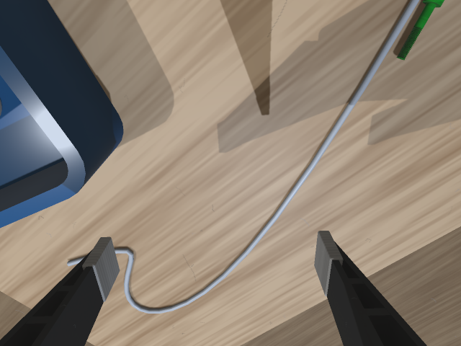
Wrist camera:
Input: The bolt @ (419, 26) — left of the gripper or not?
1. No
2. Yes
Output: 1
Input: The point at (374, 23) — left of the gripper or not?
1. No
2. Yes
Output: 1
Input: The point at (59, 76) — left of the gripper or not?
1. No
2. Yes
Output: 2
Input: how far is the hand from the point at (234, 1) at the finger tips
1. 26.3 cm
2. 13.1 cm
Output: 2
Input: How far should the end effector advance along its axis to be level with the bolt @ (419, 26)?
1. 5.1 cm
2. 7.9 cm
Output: 2
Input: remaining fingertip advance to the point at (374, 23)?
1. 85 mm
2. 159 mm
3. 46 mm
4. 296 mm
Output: 1
